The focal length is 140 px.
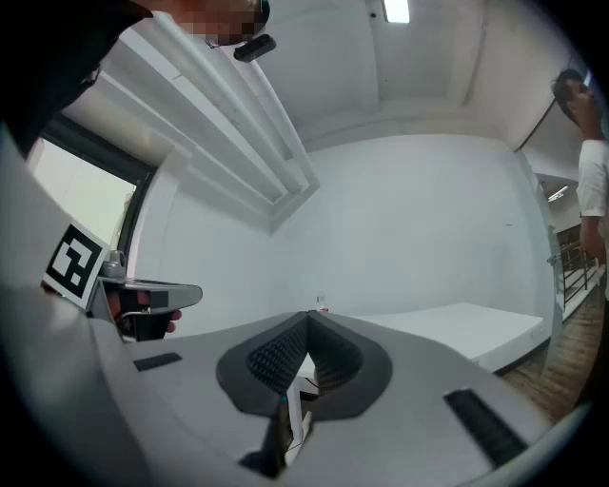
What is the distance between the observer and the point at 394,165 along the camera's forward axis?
1078 mm

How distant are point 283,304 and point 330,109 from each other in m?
2.528

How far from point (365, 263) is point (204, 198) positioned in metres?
1.199

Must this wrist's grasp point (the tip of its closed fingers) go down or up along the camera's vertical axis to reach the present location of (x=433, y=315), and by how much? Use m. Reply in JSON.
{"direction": "down", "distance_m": 0.340}

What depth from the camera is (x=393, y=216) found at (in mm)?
1007

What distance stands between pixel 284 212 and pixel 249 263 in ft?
1.985

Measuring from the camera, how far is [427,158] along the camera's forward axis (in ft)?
3.179

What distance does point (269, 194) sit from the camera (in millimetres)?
1413

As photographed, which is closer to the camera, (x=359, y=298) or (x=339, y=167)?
(x=359, y=298)

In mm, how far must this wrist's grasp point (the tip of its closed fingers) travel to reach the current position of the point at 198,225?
904

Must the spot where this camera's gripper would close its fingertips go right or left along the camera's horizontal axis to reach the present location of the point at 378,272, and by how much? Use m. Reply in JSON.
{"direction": "right", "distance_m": 0.524}

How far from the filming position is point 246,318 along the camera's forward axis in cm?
95.2

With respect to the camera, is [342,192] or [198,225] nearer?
[198,225]

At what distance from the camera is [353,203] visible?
1151 millimetres

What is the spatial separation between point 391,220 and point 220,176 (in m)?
1.320

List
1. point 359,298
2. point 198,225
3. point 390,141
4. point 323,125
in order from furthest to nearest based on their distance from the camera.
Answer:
point 323,125, point 390,141, point 359,298, point 198,225

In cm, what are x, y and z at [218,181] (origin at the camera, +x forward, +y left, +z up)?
(88.2, 62.9, 44.1)

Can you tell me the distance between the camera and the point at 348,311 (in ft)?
3.252

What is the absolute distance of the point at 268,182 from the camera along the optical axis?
1.257m

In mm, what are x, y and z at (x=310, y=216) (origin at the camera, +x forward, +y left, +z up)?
(1273, -34, 240)

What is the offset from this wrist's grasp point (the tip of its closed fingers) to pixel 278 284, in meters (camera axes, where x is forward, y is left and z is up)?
(1.145, 0.250, -0.322)

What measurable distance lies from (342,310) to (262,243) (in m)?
0.870

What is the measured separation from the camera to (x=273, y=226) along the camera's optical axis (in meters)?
1.401

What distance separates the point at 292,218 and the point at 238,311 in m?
0.909

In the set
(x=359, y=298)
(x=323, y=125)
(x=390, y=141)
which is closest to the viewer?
(x=359, y=298)

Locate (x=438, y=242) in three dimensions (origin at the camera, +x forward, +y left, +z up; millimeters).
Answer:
(842, -964, 8)

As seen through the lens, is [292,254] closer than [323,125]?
Yes
